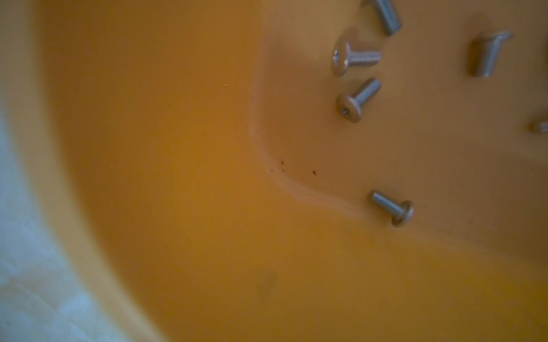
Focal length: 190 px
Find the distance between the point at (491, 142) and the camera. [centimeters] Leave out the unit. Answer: 7.5
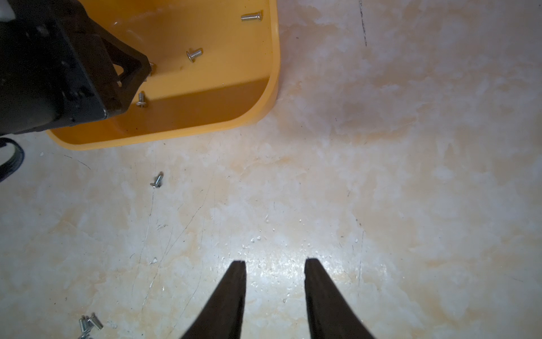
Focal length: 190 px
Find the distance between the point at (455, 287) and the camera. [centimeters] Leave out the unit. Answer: 19.0
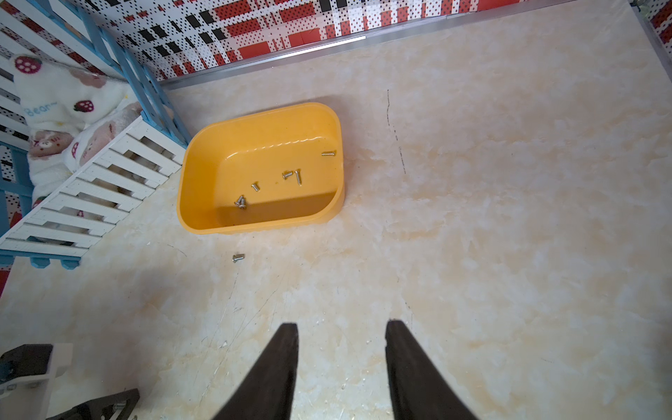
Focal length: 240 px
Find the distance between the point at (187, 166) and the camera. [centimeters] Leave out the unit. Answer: 35.8
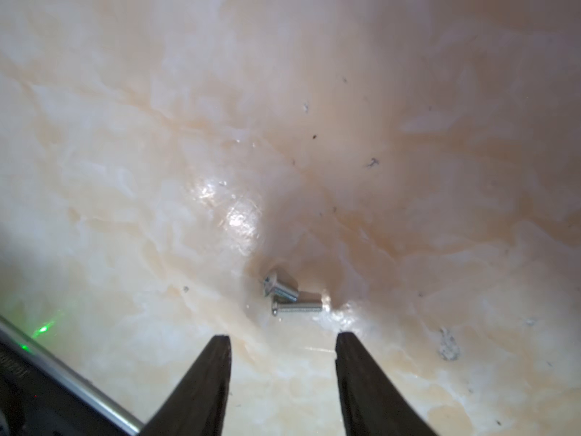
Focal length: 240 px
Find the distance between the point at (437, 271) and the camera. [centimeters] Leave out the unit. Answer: 10.3
